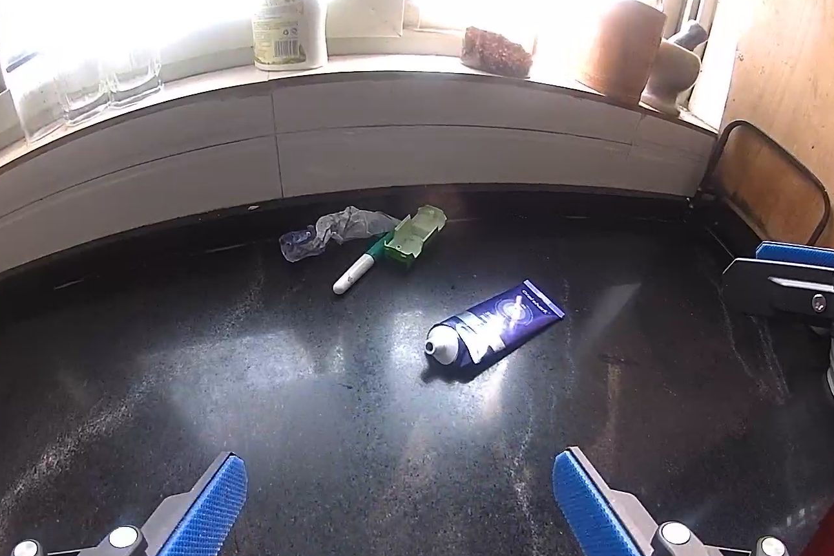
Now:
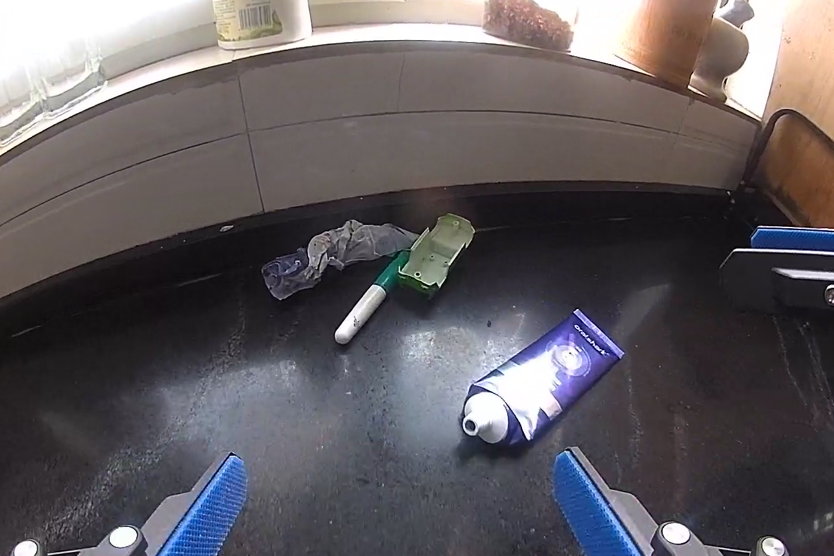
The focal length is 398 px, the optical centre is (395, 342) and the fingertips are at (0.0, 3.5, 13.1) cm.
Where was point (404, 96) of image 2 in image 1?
[398, 113]
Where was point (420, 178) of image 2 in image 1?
[408, 177]
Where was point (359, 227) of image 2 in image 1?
[356, 211]
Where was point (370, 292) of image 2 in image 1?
[362, 259]
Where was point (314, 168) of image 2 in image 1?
[325, 165]
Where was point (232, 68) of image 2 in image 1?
[267, 85]
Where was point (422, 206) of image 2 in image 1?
[409, 198]
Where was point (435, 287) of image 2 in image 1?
[411, 257]
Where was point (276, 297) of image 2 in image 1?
[289, 260]
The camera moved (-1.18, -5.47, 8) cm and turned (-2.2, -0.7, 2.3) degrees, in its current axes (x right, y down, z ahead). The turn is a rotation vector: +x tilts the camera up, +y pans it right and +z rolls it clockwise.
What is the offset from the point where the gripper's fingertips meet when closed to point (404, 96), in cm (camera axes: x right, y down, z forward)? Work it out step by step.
Same point in image 1: (398, 113)
Lens distortion: too large to triangulate
Estimated depth ≈ 25.5 cm
Right of the camera ≈ 0.6 cm
Down from the camera ≈ -18.3 cm
From the fingertips = (right, down, depth) − fingertips = (0.6, -18.3, 25.5) − (0.0, 3.5, 13.1) = (0.6, -21.8, 12.4) cm
Is that point where the fingertips would close? no
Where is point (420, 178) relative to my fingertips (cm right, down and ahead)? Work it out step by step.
Same point in image 1: (408, 177)
Lens distortion: too large to triangulate
Estimated depth ≈ 31.9 cm
Right of the camera ≈ 2.1 cm
Down from the camera ≈ -14.1 cm
From the fingertips = (right, down, depth) − fingertips = (2.1, -14.1, 31.9) − (0.0, 3.5, 13.1) = (2.1, -17.6, 18.8) cm
Is that point where the fingertips would close? no
